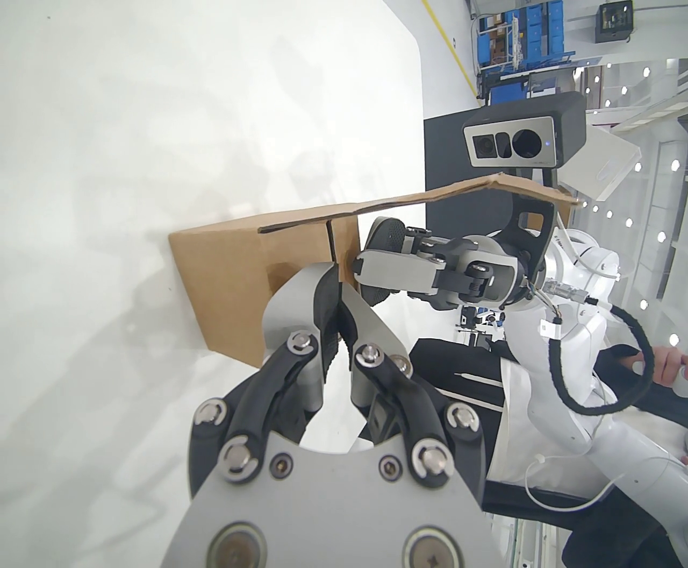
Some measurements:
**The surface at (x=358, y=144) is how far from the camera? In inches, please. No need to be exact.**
roughly 12 inches

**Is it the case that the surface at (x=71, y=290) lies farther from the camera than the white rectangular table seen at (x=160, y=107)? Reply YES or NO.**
NO

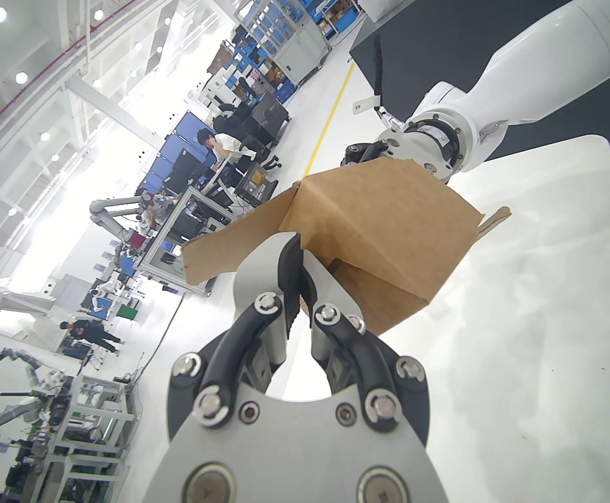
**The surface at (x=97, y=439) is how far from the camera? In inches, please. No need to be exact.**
roughly 103 inches

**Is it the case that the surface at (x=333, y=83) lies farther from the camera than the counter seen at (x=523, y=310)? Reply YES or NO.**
YES

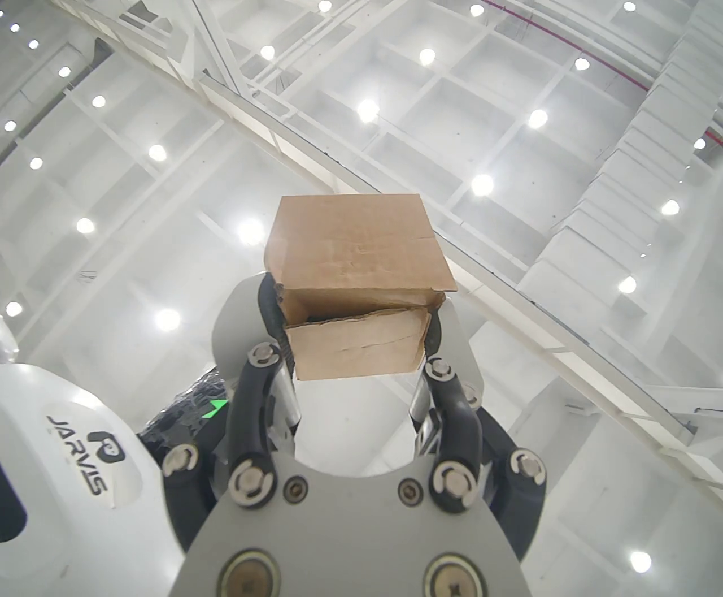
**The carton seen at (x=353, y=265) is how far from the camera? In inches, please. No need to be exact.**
roughly 5 inches

